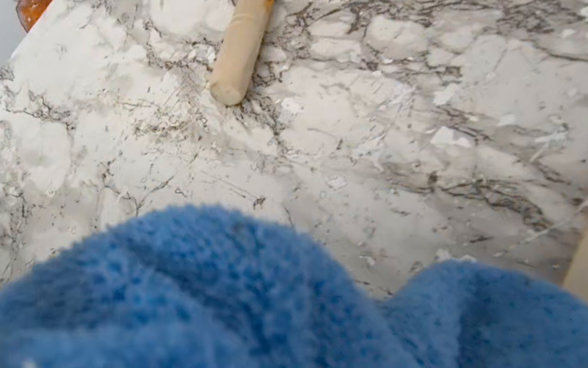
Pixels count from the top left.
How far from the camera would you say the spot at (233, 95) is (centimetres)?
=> Approx. 30.7 cm
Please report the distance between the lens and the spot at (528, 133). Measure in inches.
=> Approx. 9.7 in
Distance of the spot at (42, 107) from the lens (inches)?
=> Approx. 16.0 in
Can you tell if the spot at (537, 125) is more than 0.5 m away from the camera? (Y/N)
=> N
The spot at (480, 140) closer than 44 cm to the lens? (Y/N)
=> Y
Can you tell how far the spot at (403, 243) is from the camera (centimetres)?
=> Approx. 23.8 cm
